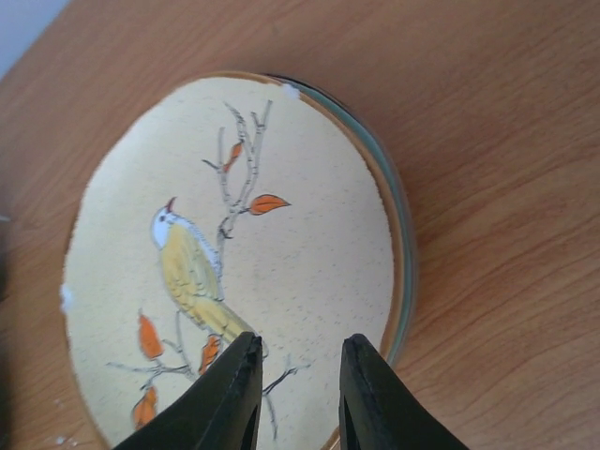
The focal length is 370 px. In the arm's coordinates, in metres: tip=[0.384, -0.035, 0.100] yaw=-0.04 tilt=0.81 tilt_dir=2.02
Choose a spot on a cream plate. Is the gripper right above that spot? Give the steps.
Cream plate: pixel (235, 254)
Where the gripper would land: (390, 326)
Gap right in the picture ≈ -0.065 m
Gap up in the picture ≈ 0.034 m
Picture right, in the arm's axes = (cos(yaw), sin(yaw)) = (cos(-0.04), sin(-0.04)) = (0.999, -0.040)
Picture up, in the arm's axes = (-sin(yaw), cos(yaw)) = (0.040, 0.999)
Move = gap right × picture right + gap up × picture up = -0.065 × (0.999, -0.040) + 0.034 × (0.040, 0.999) = (-0.064, 0.037) m
New position = tip + move = (0.384, -0.035) + (-0.064, 0.037) = (0.320, 0.002) m
Distance to move = √((-0.064)² + 0.037²) = 0.074 m
Lined up (within 0.02 m)? 0.074 ≥ 0.02, so no
